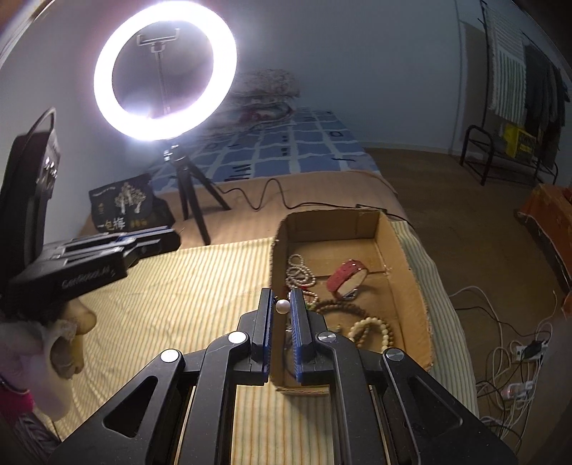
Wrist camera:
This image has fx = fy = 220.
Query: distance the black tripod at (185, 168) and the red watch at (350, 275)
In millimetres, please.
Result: About 342 millimetres
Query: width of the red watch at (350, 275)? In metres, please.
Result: About 0.055 metres
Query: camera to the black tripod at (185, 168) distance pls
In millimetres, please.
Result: About 377 millimetres
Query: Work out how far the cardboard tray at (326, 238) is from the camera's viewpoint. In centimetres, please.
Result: About 37.4 centimetres
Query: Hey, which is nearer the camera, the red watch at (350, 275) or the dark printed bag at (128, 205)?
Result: The red watch
